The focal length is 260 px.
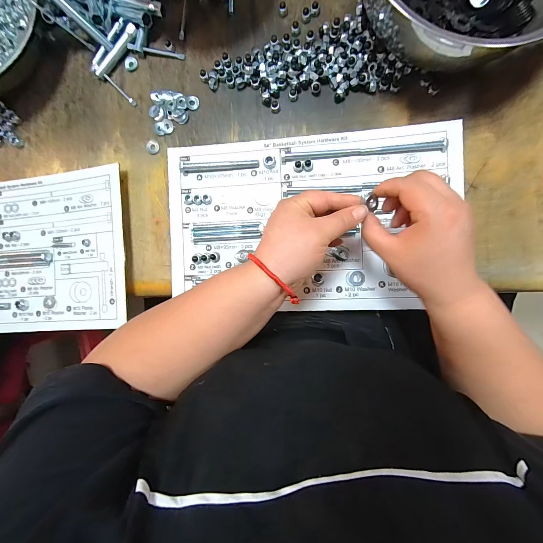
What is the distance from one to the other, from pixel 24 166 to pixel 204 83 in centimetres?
32.1

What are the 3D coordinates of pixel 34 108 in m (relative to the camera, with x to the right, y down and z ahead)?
(-0.377, -0.259, 0.421)

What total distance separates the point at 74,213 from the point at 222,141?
25.1cm

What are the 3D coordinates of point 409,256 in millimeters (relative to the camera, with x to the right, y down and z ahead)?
(122, -13, 235)

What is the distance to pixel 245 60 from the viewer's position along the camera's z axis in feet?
1.21

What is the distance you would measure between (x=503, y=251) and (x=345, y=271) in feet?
0.65

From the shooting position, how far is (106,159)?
16.06 inches

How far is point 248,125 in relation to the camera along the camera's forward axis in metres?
0.38

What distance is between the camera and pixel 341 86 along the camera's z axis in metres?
0.35

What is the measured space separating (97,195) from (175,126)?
0.15 metres

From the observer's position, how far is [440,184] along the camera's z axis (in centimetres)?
22.4

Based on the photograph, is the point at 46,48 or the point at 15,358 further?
the point at 15,358

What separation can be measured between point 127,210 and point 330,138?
1.031ft

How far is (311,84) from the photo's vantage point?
361mm

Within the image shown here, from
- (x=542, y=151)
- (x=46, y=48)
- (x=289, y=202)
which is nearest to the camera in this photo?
(x=289, y=202)

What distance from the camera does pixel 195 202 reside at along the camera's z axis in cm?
38.2

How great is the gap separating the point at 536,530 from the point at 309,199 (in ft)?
0.86

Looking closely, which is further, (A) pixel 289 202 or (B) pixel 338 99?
(B) pixel 338 99

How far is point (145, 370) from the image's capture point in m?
0.25

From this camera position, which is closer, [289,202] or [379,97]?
[289,202]

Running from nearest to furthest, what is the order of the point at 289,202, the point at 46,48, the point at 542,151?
the point at 289,202
the point at 542,151
the point at 46,48

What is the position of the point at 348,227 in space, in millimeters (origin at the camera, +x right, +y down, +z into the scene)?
(72, -42, 250)

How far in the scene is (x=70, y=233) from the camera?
1.339ft
